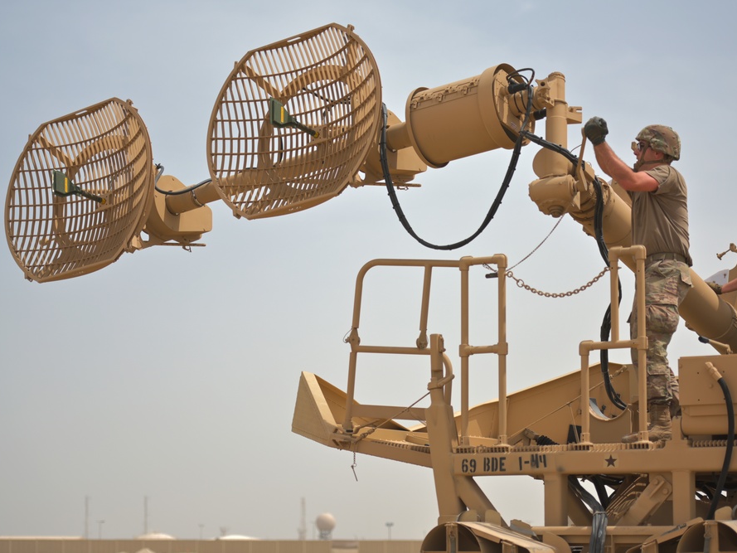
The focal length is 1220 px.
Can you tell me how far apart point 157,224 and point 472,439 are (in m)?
3.74

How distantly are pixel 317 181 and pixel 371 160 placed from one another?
483 millimetres

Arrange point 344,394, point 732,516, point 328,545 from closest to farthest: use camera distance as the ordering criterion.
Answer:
point 732,516
point 344,394
point 328,545

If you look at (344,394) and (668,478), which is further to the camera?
(344,394)

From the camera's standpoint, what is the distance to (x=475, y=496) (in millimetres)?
8878

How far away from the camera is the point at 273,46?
33.5 feet

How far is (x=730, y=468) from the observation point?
800 centimetres

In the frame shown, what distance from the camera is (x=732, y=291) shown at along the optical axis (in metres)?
10.3

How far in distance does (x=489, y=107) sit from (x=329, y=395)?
3100 mm

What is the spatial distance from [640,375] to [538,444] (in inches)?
56.5

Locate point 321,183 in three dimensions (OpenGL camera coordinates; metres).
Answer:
(-0.38, 0.75, -9.88)

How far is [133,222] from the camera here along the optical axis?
11130 mm

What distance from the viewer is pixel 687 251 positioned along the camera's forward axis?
9080 millimetres

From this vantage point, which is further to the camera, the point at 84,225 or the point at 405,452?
the point at 84,225

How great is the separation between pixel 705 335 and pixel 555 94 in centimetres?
275

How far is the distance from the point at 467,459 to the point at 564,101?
2.84 metres

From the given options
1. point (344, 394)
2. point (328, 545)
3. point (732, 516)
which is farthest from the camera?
point (328, 545)

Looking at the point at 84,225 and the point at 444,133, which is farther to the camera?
the point at 84,225

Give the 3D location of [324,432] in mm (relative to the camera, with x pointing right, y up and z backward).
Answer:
(-367, -1301, -10166)

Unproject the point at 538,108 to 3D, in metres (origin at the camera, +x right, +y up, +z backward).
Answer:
(1.31, 1.29, -9.34)

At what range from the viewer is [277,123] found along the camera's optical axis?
9.92 m

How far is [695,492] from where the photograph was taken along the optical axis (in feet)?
26.7

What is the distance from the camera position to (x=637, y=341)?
842 centimetres
